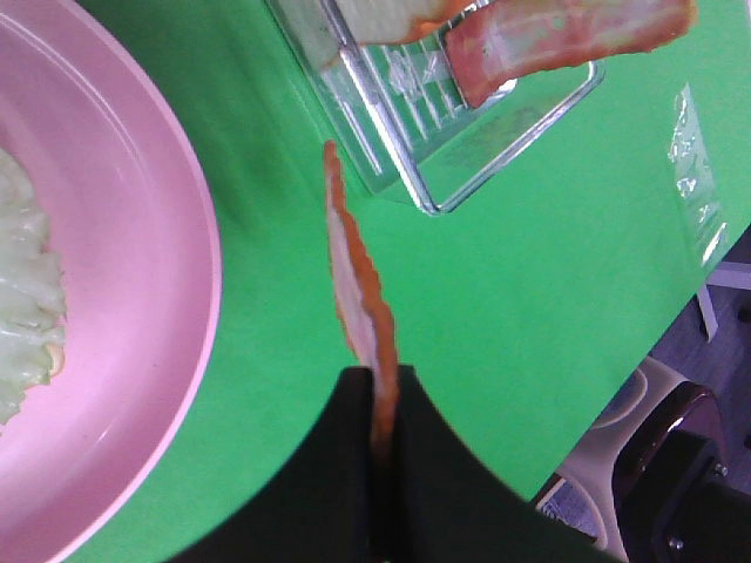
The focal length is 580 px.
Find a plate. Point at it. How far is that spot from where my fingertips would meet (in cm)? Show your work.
Where the fingertips would meet: pixel (372, 407), depth: about 12.1 cm
Plate: pixel (102, 147), depth: about 20.5 cm
Forward = object depth - fingertip depth = 20.5 - 12.1 = 8.4 cm
Right of the fingertips: about -9.5 cm
Down from the fingertips: about -7.0 cm
Distance = sqrt(forward^2 + right^2 + down^2) = sqrt(8.4^2 + (-9.5)^2 + (-7.0)^2) = 14.5 cm
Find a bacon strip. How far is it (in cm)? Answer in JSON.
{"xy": [509, 40], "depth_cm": 29.6}
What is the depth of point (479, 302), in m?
0.331
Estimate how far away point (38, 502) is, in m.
0.198
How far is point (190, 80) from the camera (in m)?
0.230
